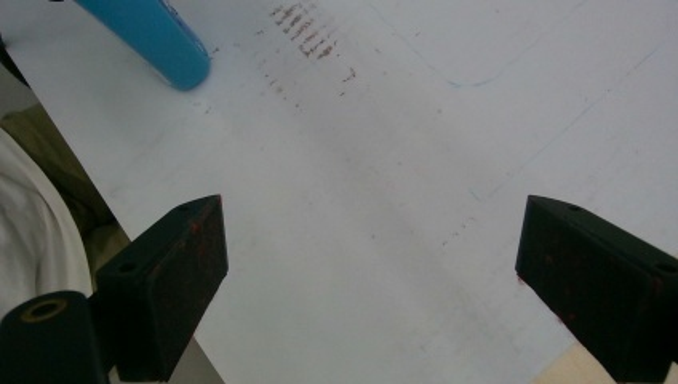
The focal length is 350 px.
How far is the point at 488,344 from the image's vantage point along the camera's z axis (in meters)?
0.238

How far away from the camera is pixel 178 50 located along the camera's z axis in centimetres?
24.9

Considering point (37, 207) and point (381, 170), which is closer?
point (381, 170)

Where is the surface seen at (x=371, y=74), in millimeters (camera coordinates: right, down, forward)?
(27, -95, 279)

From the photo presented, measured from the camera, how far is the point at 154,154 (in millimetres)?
292

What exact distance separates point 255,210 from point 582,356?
25.1 cm

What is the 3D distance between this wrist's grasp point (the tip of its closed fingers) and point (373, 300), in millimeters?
156

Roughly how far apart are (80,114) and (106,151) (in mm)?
46

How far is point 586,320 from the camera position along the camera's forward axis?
0.072m

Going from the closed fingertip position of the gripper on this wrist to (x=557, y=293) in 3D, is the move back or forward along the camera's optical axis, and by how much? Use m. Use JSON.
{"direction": "back", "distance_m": 0.033}

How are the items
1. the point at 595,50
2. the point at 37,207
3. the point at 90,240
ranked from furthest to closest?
the point at 90,240 > the point at 37,207 > the point at 595,50

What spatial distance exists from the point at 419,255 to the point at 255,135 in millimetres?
160

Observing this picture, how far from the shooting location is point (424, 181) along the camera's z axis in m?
0.261

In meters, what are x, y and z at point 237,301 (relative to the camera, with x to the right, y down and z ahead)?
(-0.076, 0.082, 0.260)

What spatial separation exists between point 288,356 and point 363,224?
109 mm

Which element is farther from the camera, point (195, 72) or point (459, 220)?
point (195, 72)

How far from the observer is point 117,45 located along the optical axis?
0.317 meters

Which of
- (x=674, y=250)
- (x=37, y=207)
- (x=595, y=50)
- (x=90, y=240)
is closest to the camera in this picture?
(x=674, y=250)

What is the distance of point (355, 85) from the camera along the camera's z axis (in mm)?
279

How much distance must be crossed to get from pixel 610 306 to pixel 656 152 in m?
0.258

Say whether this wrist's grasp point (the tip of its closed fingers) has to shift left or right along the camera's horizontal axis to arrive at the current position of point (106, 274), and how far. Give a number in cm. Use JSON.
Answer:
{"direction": "left", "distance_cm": 5.0}

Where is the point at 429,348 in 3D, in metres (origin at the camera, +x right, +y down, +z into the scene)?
(0.064, 0.109, 0.241)

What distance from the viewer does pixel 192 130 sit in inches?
11.49

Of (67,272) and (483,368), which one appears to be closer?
(483,368)

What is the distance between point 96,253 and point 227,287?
0.213 metres

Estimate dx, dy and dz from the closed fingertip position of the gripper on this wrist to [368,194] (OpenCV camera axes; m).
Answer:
(0.014, -0.005, 0.151)

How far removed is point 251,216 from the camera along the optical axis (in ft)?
0.888
